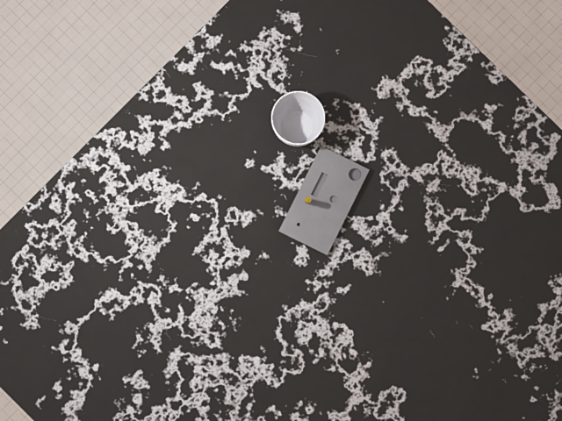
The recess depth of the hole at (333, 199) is 0.6 centimeters.
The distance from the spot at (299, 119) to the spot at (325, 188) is 12.9 centimeters.
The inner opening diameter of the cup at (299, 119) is 8.3 centimeters.
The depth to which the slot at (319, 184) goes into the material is 0.6 centimeters.
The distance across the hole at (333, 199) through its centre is 1.3 centimeters.
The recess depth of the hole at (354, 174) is 0.9 centimeters.
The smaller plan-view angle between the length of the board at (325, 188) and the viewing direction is 26°.
